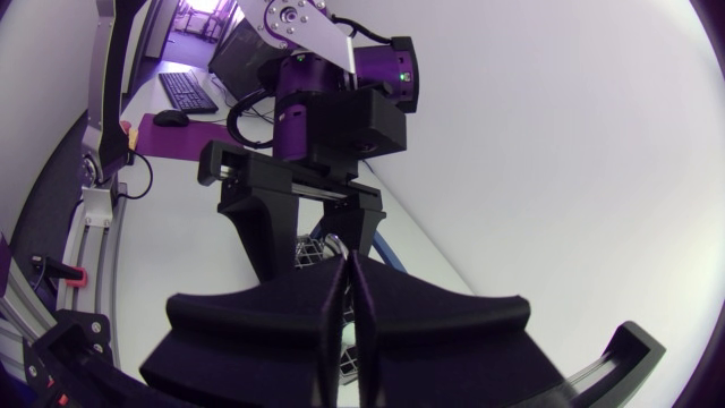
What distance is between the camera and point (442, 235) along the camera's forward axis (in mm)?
840

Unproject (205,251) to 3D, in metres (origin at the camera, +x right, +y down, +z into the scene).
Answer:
(-0.263, 0.108, 0.400)

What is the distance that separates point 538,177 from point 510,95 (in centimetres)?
27.1

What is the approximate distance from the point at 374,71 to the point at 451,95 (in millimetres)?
773

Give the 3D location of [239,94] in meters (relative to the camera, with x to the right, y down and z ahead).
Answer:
(-0.435, -0.373, 0.881)

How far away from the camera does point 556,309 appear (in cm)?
50.2

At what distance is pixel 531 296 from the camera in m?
0.574

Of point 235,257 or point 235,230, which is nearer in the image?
point 235,257

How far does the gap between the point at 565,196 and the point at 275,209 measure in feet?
2.430

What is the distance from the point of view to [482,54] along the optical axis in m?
0.728

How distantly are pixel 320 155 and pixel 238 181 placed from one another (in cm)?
5.4

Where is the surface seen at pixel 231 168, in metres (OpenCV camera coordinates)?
(-0.070, -0.013, 0.139)

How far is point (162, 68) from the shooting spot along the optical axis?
2479mm

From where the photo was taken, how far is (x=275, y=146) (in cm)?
17.8

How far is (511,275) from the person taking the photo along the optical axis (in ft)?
2.082

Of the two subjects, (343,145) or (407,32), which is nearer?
(343,145)

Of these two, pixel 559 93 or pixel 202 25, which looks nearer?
pixel 559 93

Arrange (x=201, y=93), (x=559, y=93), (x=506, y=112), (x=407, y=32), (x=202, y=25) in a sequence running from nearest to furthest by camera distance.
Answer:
(x=559, y=93) → (x=506, y=112) → (x=201, y=93) → (x=407, y=32) → (x=202, y=25)

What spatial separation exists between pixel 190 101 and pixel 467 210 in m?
1.043

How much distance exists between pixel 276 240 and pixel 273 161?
44mm

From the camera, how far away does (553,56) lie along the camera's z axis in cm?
52.6

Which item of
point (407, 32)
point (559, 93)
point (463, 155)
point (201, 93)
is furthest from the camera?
point (407, 32)

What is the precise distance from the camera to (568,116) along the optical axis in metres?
0.516
